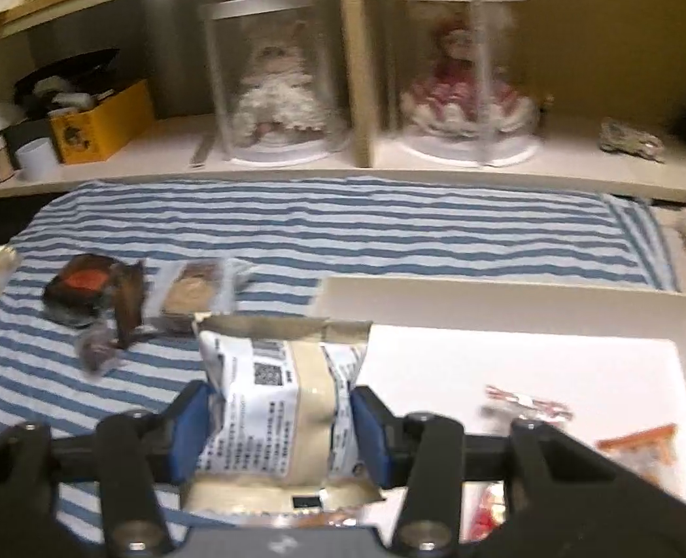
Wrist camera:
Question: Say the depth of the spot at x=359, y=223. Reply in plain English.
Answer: The spot at x=359, y=223 sits 510 millimetres from the camera.

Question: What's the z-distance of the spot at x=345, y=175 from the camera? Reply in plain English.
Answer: In camera coordinates, the spot at x=345, y=175 has a depth of 591 millimetres.

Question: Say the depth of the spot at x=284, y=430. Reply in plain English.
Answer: Measured from the camera, the spot at x=284, y=430 is 117 millimetres away.

